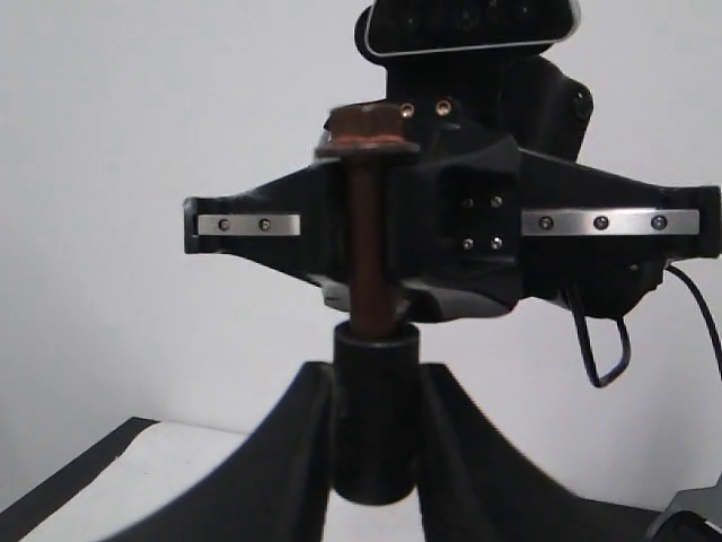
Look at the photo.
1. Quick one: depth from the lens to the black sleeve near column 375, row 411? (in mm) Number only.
103
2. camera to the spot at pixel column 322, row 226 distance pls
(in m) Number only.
0.104
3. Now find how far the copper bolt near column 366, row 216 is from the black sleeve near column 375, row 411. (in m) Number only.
0.036
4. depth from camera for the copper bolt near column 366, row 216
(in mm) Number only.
103
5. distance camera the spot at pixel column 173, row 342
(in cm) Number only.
80.0
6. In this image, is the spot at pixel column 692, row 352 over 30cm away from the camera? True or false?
true
